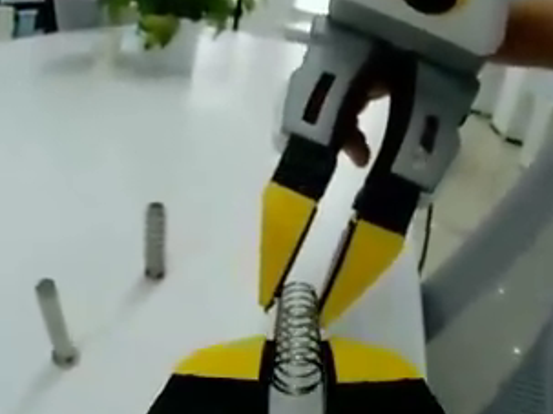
[request] Depth estimate for the surface at x=480, y=281, please.
[A] 740 millimeters [B] 444 millimeters [C] 267 millimeters [D] 1233 millimeters
[reply] C
[request] Find the distance between the surface at x=261, y=391 and the camera.
[A] 83 millimeters [B] 23 millimeters [C] 44 millimeters [D] 159 millimeters
[reply] A
[request] how far away is the surface at x=190, y=376 from the camera in this shot
[A] 500 millimeters [B] 85 millimeters [C] 153 millimeters [D] 276 millimeters
[reply] B
[request] What's the depth of the surface at x=459, y=39 in this frame?
[A] 33 millimeters [B] 53 millimeters [C] 136 millimeters [D] 85 millimeters
[reply] C
[request] Which would the camera see as farther away: the surface at x=280, y=227 or the surface at x=183, y=228?
[A] the surface at x=280, y=227 [B] the surface at x=183, y=228
[reply] B
